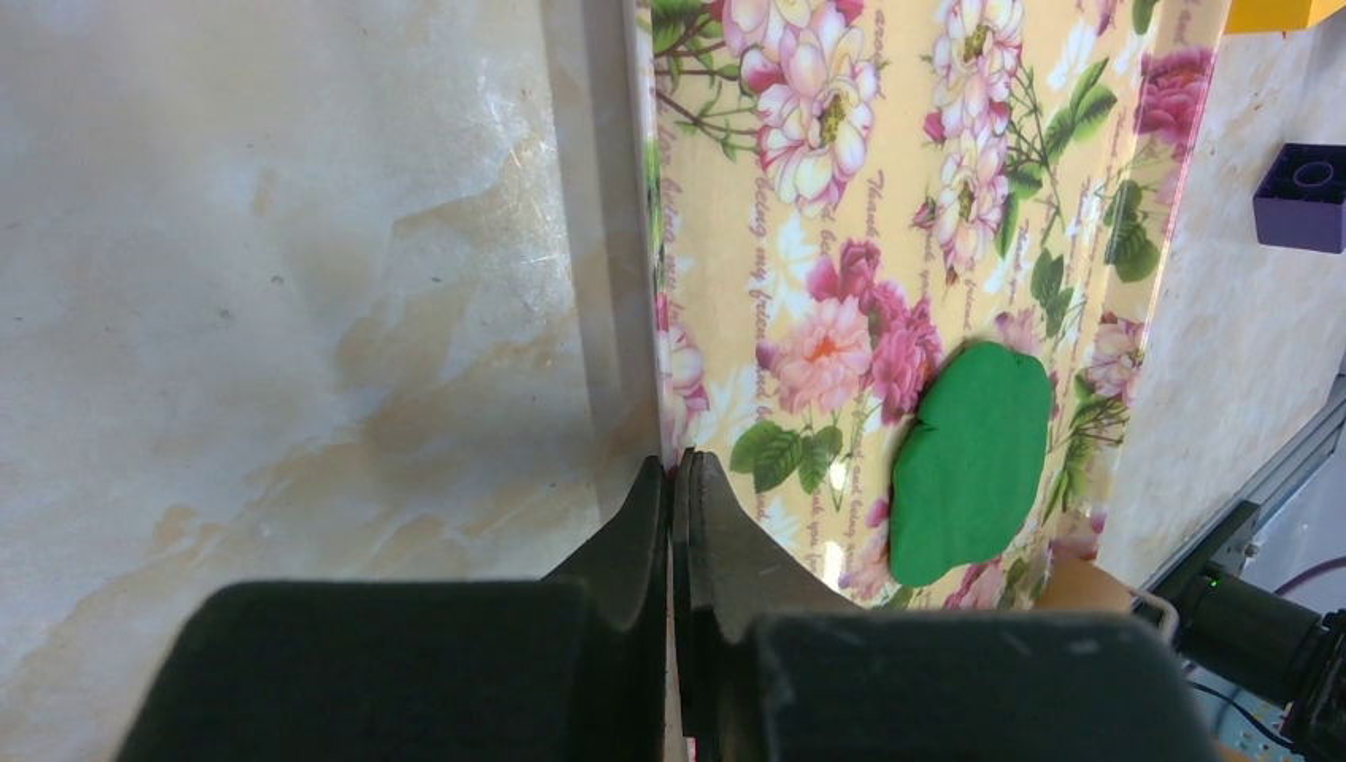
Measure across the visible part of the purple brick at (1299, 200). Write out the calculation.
True span ~ 4.8 cm
Edges: (1299, 143), (1299, 248)
Span in the image = 248 - 143 = 105 px
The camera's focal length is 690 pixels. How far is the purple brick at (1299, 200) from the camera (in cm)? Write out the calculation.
Distance = focal length * true span / span in the image = 690 * 4.8 / 105 = 31.5 cm
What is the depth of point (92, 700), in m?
0.104
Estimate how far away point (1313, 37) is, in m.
0.298
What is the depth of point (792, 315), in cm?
15.9
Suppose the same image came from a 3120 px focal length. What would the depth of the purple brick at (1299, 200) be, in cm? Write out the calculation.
Distance = focal length * true span / span in the image = 3120 * 4.8 / 105 = 142.6 cm
